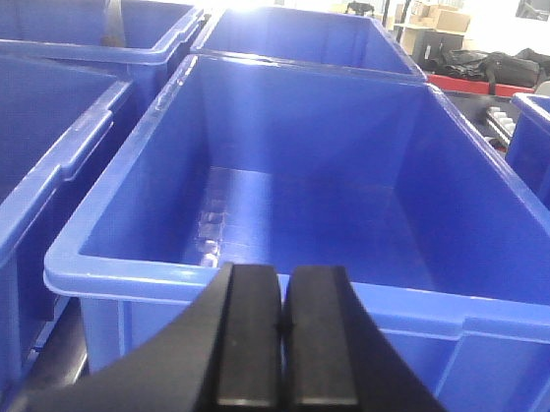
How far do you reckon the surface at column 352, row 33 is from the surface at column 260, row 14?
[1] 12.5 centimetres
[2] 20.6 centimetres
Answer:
2
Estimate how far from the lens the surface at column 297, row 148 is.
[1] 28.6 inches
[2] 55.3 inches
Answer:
1
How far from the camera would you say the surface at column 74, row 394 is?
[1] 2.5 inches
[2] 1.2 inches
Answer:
1
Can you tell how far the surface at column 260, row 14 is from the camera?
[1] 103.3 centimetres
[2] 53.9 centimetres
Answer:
1
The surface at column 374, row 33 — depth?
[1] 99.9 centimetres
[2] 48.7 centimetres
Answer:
1
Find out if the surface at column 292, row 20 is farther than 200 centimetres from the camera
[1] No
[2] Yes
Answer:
1
